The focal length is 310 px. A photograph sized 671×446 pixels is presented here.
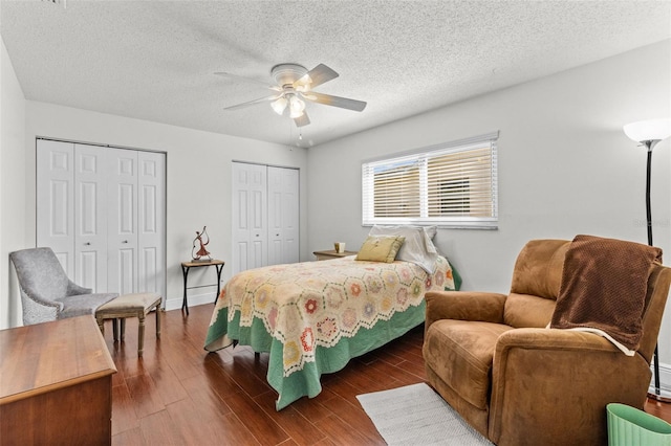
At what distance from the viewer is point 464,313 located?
2176mm

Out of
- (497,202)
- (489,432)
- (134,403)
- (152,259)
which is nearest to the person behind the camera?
(489,432)

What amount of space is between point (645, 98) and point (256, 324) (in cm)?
339

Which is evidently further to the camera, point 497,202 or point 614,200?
point 497,202

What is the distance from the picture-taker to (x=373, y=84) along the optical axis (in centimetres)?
293

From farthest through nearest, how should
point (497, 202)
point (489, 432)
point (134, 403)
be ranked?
1. point (497, 202)
2. point (134, 403)
3. point (489, 432)

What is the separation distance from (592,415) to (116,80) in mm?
4155

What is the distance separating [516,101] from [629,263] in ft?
6.60

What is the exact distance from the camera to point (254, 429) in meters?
1.76

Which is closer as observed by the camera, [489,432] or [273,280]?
[489,432]

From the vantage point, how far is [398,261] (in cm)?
325

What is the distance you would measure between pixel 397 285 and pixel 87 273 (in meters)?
3.66

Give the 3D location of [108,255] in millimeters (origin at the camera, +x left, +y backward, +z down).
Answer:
(2831, -3816, 412)

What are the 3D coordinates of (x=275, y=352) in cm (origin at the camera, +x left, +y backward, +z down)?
(39, -200, 85)

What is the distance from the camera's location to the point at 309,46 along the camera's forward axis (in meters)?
2.25

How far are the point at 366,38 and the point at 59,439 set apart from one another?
261 cm

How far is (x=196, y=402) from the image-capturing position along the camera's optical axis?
6.63 feet

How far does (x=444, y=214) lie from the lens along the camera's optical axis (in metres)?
3.67

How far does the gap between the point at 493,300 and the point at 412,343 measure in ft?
3.57

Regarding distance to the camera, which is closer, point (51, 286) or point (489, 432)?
point (489, 432)

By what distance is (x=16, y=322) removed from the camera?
111 inches

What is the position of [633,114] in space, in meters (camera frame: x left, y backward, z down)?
(-2.29, -2.35, -0.83)

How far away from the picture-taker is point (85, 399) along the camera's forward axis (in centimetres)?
107
